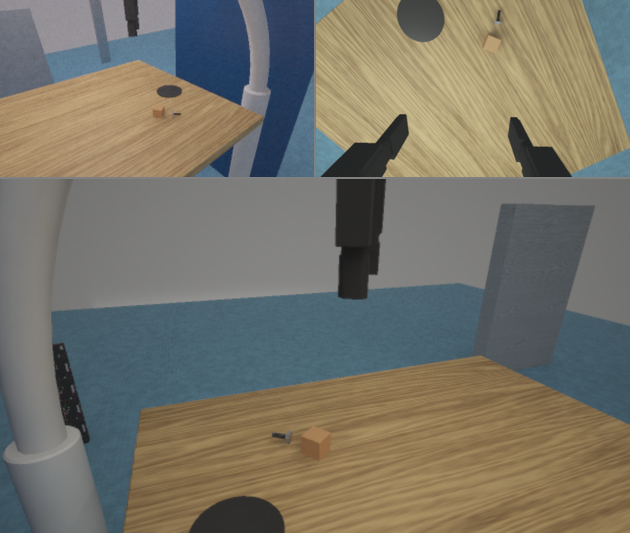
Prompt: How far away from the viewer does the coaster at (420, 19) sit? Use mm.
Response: The depth is 365 millimetres.

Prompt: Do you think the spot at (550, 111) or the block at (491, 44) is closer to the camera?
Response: It looks like the block at (491, 44) is nearer.

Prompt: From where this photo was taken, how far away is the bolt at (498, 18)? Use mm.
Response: Roughly 361 millimetres from the viewpoint.

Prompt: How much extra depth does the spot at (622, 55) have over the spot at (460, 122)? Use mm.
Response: Estimated 762 millimetres.

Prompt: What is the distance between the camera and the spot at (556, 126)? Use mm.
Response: I'd estimate 485 millimetres.

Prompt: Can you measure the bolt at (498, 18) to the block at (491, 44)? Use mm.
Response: About 58 millimetres, straight-line.

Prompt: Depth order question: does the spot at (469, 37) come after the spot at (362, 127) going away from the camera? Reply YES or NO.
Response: NO

